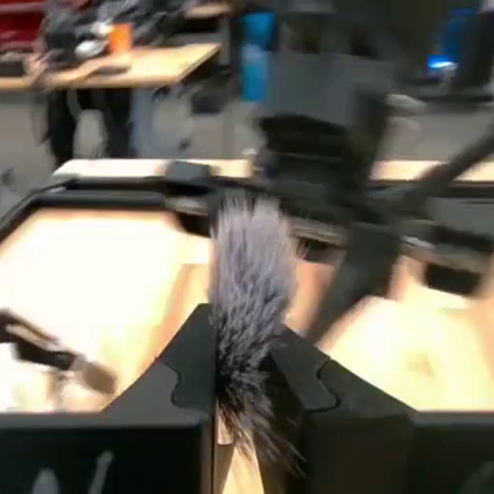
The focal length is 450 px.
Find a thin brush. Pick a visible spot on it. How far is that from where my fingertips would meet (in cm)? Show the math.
Where the fingertips would meet: at (231, 328), depth ~ 11.0 cm
Thin brush: at (251, 290), depth ~ 8.9 cm
Forward = object depth - fingertip depth = 8.9 - 11.0 = -2.1 cm
Right of the fingertips ~ 0.2 cm
Down from the fingertips ~ -1.1 cm
Straight-line distance = sqrt(forward**2 + right**2 + down**2) = sqrt((-2.1)**2 + 0.2**2 + (-1.1)**2) = 2.4 cm
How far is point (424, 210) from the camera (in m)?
0.201
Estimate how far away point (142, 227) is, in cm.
57.3
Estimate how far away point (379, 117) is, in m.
0.194
